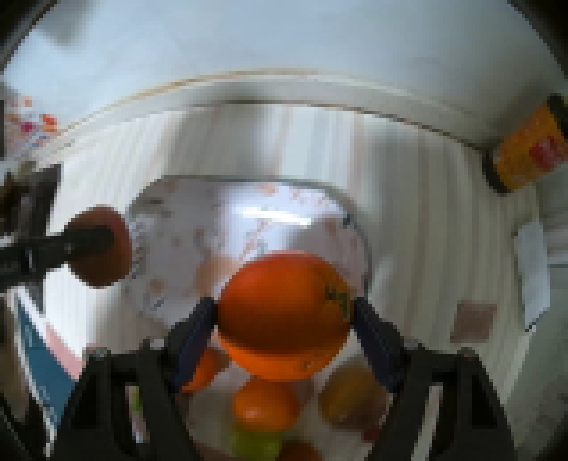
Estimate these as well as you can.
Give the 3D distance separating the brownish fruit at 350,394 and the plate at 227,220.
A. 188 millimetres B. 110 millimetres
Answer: A
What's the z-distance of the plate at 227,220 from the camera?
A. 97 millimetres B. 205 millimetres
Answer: B
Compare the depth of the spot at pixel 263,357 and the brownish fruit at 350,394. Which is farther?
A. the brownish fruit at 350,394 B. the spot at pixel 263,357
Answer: A
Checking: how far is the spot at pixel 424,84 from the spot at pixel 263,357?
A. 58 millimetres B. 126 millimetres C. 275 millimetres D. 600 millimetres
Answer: C
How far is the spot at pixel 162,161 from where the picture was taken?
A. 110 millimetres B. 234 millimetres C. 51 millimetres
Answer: B
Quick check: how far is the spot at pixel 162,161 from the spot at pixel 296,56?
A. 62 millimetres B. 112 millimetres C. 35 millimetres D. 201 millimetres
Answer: D
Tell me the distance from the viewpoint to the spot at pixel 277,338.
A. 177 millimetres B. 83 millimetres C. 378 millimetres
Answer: B
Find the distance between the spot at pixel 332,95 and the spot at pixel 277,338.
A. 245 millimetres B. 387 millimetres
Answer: A
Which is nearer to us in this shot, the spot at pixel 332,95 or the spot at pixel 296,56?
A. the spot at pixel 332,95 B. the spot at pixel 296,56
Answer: B
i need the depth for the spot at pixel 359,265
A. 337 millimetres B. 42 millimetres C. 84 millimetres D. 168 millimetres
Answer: D
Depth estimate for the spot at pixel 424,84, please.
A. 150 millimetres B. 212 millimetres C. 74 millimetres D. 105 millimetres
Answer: A
